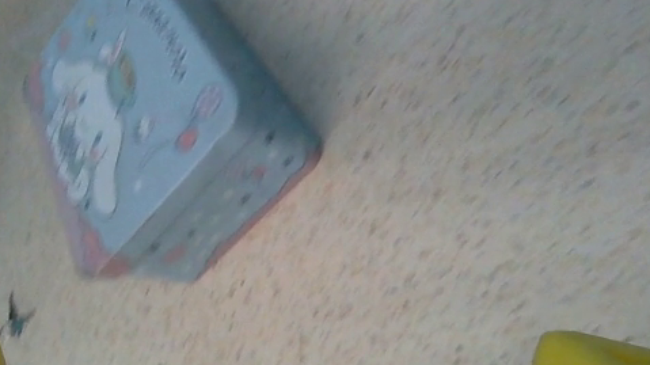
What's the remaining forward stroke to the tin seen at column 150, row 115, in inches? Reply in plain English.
The forward distance from the fingertips along the gripper's pointing direction to the tin seen at column 150, row 115 is 7 inches.
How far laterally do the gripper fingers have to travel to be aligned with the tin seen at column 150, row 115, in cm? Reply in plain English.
The lateral offset of the tin seen at column 150, row 115 from the gripper fingertips is 6 centimeters to the left.
